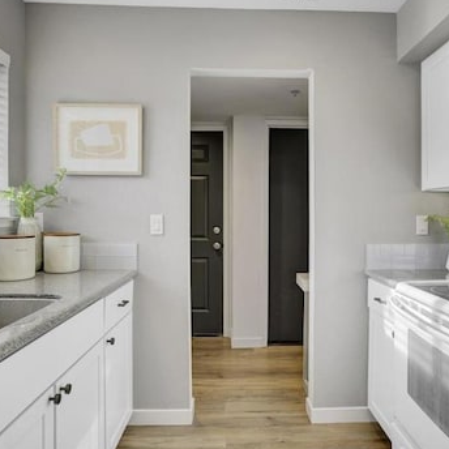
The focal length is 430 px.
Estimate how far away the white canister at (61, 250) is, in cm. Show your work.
Opposite edges: (61, 232), (61, 274)
Actual size ≈ 20.9 cm
Size in the image = 274 - 232 = 42 px
Distance from the camera = focal length · actual size / size in the image = 430 · 20.9 / 42 = 214.0 cm
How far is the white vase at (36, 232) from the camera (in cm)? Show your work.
Opposite edges: (37, 216), (36, 270)
Actual size ≈ 27.0 cm
Size in the image = √((37 - 36)² + (270 - 216)²) = 54 px
Distance from the camera = focal length · actual size / size in the image = 430 · 27.0 / 54 = 215.0 cm
